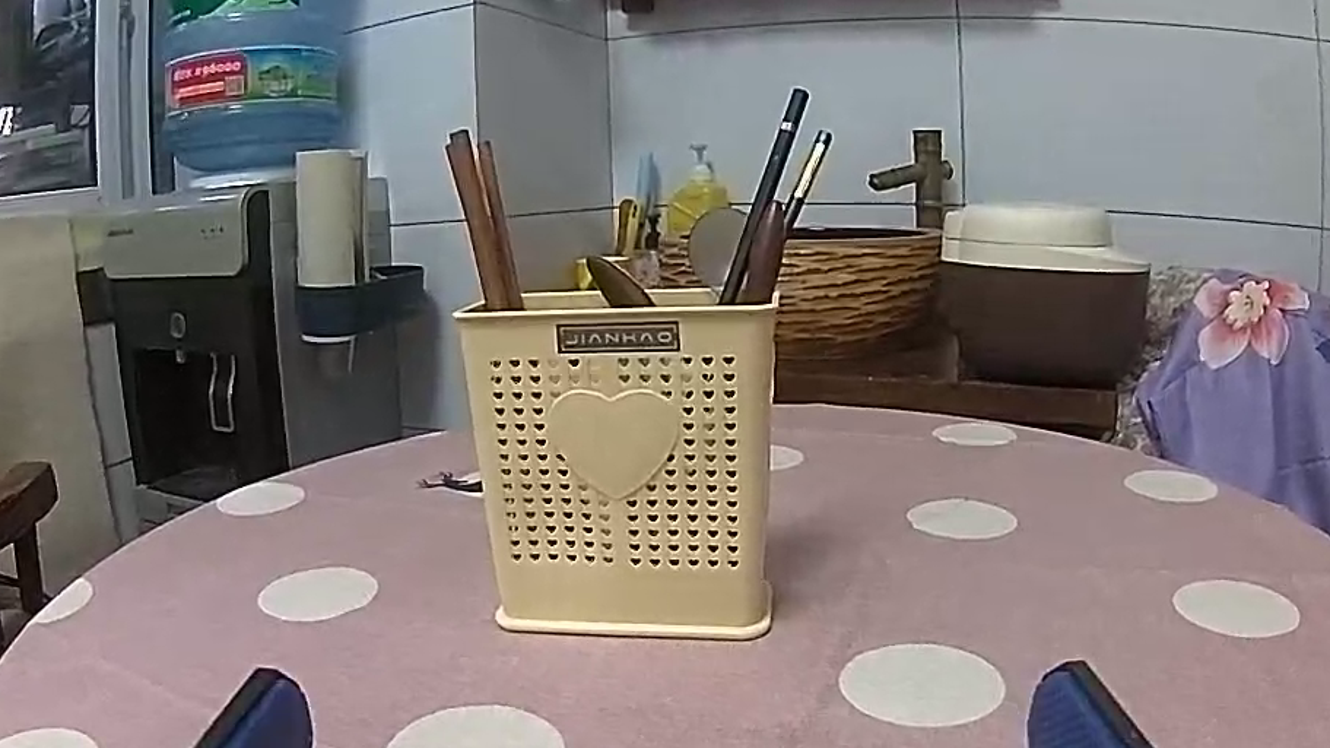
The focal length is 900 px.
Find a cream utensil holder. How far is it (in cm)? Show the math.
Pixel: (622, 433)
Edge pixels: (479, 460), (768, 465)
Size in pixels = √((768 − 479)² + (465 − 460)²) = 289 px
Actual size ≈ 13.1 cm
Distance = focal length × actual size / size in pixels = 900 × 13.1 / 289 = 40.8 cm
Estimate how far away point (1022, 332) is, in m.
0.878
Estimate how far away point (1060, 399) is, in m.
0.886
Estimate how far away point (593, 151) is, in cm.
145.0
